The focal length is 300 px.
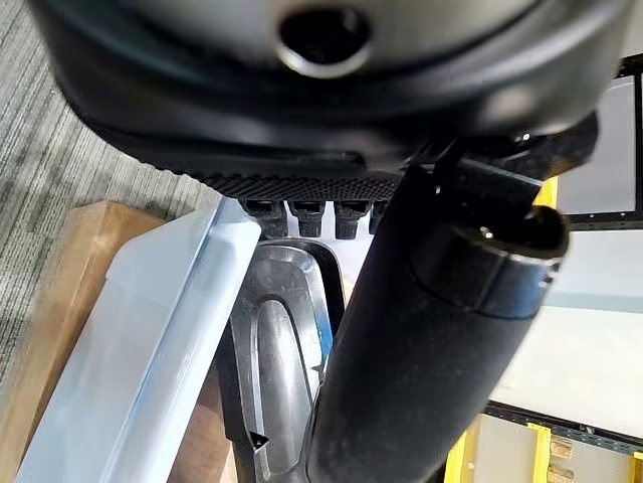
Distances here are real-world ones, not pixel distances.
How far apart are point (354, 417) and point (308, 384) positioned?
0.227 meters

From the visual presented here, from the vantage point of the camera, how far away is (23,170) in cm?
45.5

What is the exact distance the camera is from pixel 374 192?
0.090 metres

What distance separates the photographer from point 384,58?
0.140ft

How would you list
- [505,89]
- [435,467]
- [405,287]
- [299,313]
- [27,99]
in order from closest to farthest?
[505,89]
[405,287]
[435,467]
[299,313]
[27,99]

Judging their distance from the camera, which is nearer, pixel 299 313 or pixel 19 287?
pixel 299 313

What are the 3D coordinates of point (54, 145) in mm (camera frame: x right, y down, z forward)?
(-451, -173, 479)

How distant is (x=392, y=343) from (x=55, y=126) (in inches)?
25.79

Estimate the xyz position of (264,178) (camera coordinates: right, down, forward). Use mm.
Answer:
(-19, -19, 78)

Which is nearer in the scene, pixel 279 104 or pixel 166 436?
pixel 279 104

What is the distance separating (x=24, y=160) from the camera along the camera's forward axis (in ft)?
1.490

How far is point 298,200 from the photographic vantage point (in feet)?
0.364

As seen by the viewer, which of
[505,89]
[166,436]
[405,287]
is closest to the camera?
[505,89]

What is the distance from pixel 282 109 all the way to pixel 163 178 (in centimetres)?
64.3

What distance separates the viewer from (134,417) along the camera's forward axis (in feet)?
0.615

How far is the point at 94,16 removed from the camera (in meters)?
0.040

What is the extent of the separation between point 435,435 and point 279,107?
88 millimetres

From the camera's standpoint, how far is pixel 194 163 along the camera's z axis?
65 mm

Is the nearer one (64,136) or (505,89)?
(505,89)

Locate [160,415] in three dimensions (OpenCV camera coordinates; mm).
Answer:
(-104, 95, 179)

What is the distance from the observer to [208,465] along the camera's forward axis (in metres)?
0.275

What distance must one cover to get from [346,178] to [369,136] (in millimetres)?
20
